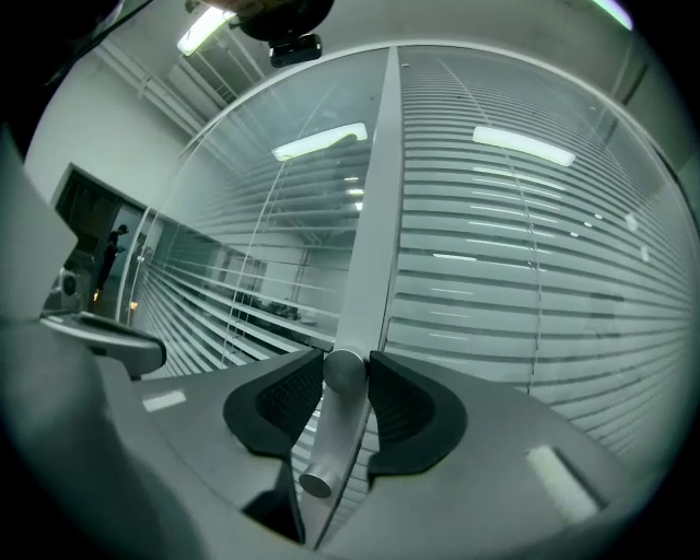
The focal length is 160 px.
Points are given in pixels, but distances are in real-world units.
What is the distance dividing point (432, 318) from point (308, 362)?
3.78 inches

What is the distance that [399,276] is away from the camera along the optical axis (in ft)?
0.447

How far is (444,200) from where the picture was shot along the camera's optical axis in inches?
5.49

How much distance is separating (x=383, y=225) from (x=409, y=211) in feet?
0.143

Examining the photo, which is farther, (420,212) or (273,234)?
(273,234)

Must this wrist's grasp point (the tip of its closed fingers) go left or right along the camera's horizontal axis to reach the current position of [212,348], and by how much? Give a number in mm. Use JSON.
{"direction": "left", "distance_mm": 204}

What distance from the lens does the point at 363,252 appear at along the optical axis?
0.124 meters

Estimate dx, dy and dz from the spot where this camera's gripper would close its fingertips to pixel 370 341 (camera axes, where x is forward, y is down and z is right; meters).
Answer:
(0.005, -0.007, 0.021)

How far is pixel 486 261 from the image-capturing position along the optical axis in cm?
11.6

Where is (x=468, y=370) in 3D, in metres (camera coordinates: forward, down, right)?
(0.102, 0.073, 0.091)

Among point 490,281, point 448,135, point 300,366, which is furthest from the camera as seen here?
point 448,135

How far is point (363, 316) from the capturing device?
0.382ft

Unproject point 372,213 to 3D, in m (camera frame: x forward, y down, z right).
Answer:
(0.128, -0.051, 0.017)

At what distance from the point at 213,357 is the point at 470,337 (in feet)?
1.053

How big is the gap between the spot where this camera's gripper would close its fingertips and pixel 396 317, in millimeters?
53

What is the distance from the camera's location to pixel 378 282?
119 millimetres

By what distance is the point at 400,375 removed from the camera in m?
0.066

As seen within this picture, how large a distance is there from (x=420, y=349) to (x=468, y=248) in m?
0.094

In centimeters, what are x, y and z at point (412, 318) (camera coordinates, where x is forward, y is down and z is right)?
(12.5, 3.3, 4.9)

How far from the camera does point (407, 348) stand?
0.120m

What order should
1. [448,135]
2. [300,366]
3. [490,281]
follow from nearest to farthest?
1. [300,366]
2. [490,281]
3. [448,135]

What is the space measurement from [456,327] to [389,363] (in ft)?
0.233

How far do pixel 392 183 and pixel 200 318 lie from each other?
1.115ft

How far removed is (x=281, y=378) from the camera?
61mm

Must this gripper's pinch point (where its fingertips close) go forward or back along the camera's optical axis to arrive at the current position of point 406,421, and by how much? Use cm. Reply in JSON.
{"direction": "back", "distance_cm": 4.8}

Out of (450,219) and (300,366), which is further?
(450,219)

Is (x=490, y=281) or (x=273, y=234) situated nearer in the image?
(x=490, y=281)
